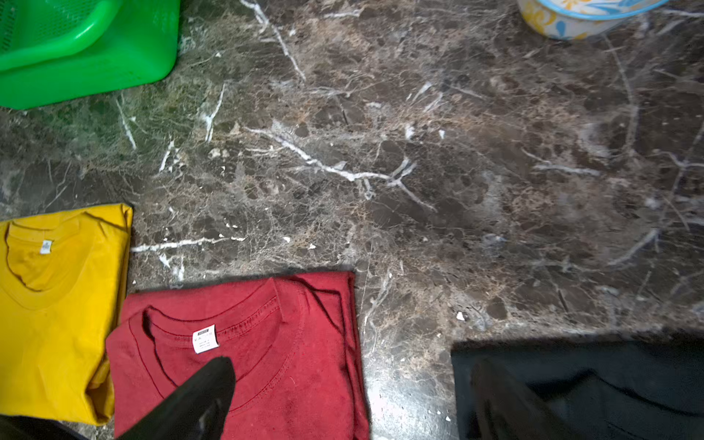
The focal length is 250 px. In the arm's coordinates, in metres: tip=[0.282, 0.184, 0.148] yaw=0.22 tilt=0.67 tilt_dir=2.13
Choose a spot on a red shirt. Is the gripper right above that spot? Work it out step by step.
Red shirt: pixel (284, 323)
Spot straight below the gripper: (387, 310)
Gap right in the picture ≈ -0.094 m
Gap up in the picture ≈ -0.013 m
Picture right, in the arm's axes = (cos(yaw), sin(yaw)) = (cos(0.22), sin(0.22)) = (0.976, 0.218)
Picture up, in the arm's axes = (-sin(yaw), cos(yaw)) = (-0.218, 0.976)
Move = gap right × picture right + gap up × picture up = -0.094 × (0.976, 0.218) + (-0.013) × (-0.218, 0.976) = (-0.089, -0.033) m
Goal = tip + move = (0.282, 0.184) + (-0.089, -0.033) = (0.193, 0.151) m
Length of the move = √((-0.089)² + (-0.033)²) = 0.095 m
Lined up (within 0.02 m)? 0.095 ≥ 0.02, so no
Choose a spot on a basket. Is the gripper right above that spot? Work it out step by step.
Basket: pixel (77, 48)
Spot straight below the gripper: (387, 310)
Gap right in the picture ≈ -0.282 m
Gap up in the picture ≈ 0.228 m
Picture right, in the arm's axes = (cos(yaw), sin(yaw)) = (cos(0.22), sin(0.22)) = (0.976, 0.218)
Picture up, in the arm's axes = (-sin(yaw), cos(yaw)) = (-0.218, 0.976)
Move = gap right × picture right + gap up × picture up = -0.282 × (0.976, 0.218) + 0.228 × (-0.218, 0.976) = (-0.325, 0.161) m
Goal = tip + move = (0.282, 0.184) + (-0.325, 0.161) = (-0.043, 0.345) m
Length of the move = √((-0.325)² + 0.161²) = 0.363 m
Lined up (within 0.02 m)? 0.363 ≥ 0.02, so no
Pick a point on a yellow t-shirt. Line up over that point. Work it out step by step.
Yellow t-shirt: pixel (64, 252)
Spot straight below the gripper: (387, 310)
Gap right in the picture ≈ -0.404 m
Gap up in the picture ≈ 0.050 m
Picture right, in the arm's axes = (cos(yaw), sin(yaw)) = (cos(0.22), sin(0.22)) = (0.976, 0.218)
Picture up, in the arm's axes = (-sin(yaw), cos(yaw)) = (-0.218, 0.976)
Move = gap right × picture right + gap up × picture up = -0.404 × (0.976, 0.218) + 0.050 × (-0.218, 0.976) = (-0.405, -0.039) m
Goal = tip + move = (0.282, 0.184) + (-0.405, -0.039) = (-0.123, 0.145) m
Length of the move = √((-0.405)² + (-0.039)²) = 0.407 m
Lined up before moving (within 0.02 m)? 0.407 ≥ 0.02, so no
